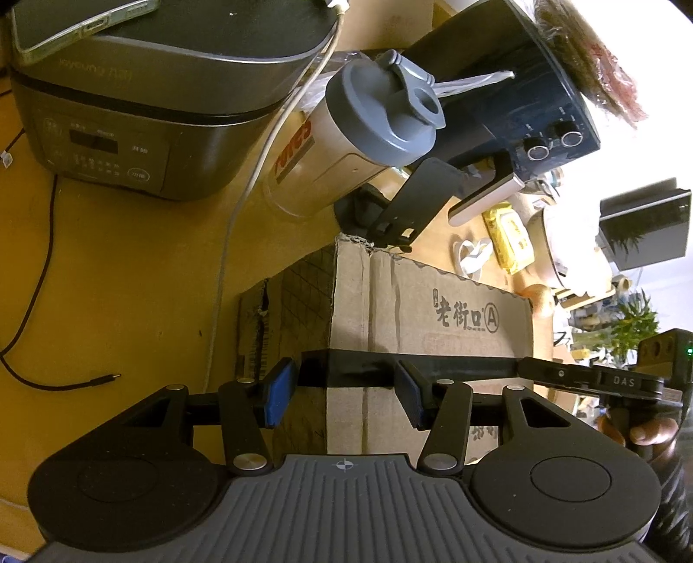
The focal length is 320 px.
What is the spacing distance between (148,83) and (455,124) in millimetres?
364

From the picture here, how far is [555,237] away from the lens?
21.95 inches

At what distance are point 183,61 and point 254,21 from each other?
0.046 metres

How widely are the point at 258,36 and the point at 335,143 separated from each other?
0.105 metres

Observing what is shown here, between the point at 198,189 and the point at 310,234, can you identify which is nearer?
the point at 198,189

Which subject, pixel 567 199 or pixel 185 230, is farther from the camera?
pixel 567 199

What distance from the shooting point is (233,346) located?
0.277 metres

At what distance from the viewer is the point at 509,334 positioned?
9.18 inches

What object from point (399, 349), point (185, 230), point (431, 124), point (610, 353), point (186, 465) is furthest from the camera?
point (610, 353)

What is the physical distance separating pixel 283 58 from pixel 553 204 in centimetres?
65.5

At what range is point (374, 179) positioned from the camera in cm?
41.7

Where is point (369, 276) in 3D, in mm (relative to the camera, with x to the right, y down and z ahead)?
(12, -7, 151)

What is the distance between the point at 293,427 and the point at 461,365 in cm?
10.5

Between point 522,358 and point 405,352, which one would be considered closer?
point 405,352

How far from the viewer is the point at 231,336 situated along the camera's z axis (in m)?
0.278

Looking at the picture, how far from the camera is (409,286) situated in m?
0.165

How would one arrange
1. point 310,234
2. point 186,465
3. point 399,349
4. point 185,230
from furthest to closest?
point 310,234 > point 185,230 > point 399,349 > point 186,465

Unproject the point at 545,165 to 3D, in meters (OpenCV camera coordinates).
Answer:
(0.287, -0.179, 0.366)

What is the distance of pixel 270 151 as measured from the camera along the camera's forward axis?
0.331m

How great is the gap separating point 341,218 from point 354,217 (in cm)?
1.8

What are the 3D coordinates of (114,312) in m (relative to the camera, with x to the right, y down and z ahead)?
(-0.192, 0.018, 0.221)

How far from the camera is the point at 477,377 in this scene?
0.649 ft

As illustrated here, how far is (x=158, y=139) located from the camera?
14.9cm
